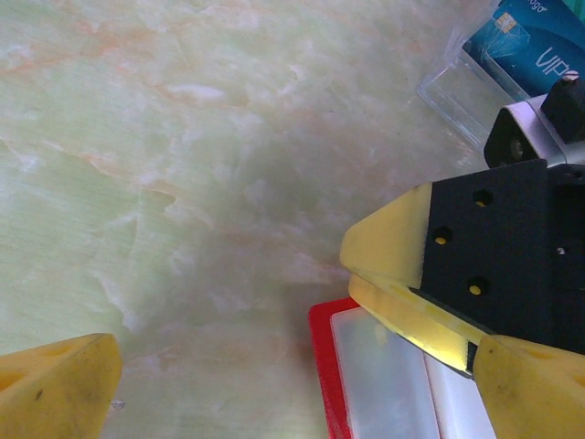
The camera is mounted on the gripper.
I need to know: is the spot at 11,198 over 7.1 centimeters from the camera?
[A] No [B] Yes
[B]
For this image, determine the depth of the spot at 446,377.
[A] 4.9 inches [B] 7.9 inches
[B]
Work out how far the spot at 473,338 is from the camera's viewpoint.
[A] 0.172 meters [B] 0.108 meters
[B]
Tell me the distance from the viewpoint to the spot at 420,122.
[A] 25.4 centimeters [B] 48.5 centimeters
[A]
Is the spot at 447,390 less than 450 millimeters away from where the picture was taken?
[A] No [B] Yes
[B]
